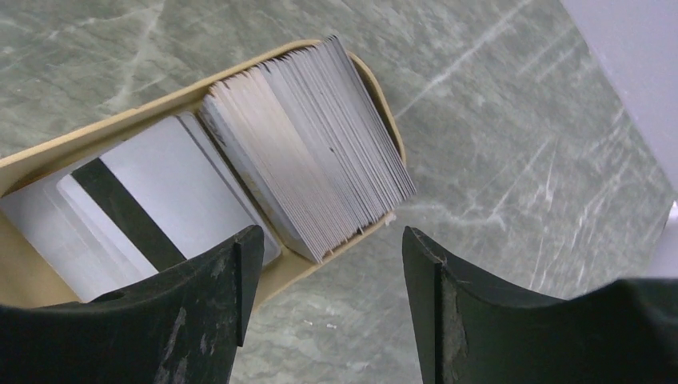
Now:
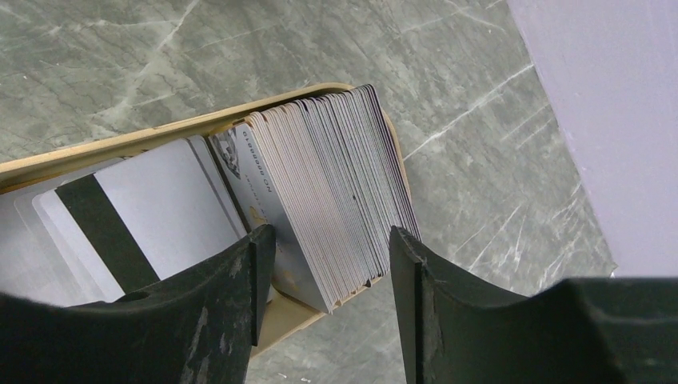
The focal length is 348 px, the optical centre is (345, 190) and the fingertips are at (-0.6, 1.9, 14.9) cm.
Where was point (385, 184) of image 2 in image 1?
[365, 133]
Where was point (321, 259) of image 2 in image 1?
[305, 215]
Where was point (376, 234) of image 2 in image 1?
[361, 182]
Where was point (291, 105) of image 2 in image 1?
[253, 69]
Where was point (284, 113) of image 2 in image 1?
[246, 78]
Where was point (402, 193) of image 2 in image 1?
[386, 139]
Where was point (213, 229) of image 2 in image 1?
[215, 196]
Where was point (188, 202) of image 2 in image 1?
[187, 170]
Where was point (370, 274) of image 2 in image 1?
[360, 223]
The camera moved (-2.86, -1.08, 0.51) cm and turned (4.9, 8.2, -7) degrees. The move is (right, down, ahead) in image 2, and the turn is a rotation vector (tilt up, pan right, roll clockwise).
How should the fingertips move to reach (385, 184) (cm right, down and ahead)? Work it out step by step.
Match in image 1: (365, 133)
Lens distortion: small
With the camera's turn undone = (365, 133) rotated by (-4.9, -8.2, 7) degrees = (320, 163)
Disparity in x = 320 − 385 = -65 px
Pixels from centre = 320 − 345 = -25 px
Depth = (focal length × move right − pixels from centre × move ahead) / disparity = (348 × (-2.86) − (-25) × 0.51) / (-65) = (-995.28 − (-12.75)) / (-65) = -982.53 / (-65) = 15.1 cm
Right of the camera = (x − centre x) × depth / focal length = (385 − 345) × 15.1 / 348 = 1.7 cm
Down from the camera = (y − centre y) × depth / focal length = (184 − 190) × 15.1 / 348 = -0.3 cm
Offset = (right, down, depth) − fingertips = (1.7, -0.3, 15.1) − (-0.6, 1.9, 14.9) = (2.3, -2.2, 0.2) cm
Between the fingers? no
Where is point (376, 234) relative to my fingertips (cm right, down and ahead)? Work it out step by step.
Match in image 1: (361, 182)
Lens distortion: small
With the camera's turn undone = (361, 182) rotated by (-4.9, -8.2, 7) degrees = (310, 211)
Disparity in x = 310 − 376 = -66 px
Pixels from centre = 310 − 345 = -35 px
Depth = (focal length × move right − pixels from centre × move ahead) / disparity = (348 × (-2.86) − (-35) × 0.51) / (-66) = (-995.28 − (-17.85)) / (-66) = -977.43 / (-66) = 14.8 cm
Right of the camera = (x − centre x) × depth / focal length = (376 − 345) × 14.8 / 348 = 1.3 cm
Down from the camera = (y − centre y) × depth / focal length = (234 − 190) × 14.8 / 348 = 1.9 cm
Offset = (right, down, depth) − fingertips = (1.3, 1.9, 14.8) − (-0.6, 1.9, 14.9) = (1.9, 0.0, -0.1) cm
Between the fingers? yes
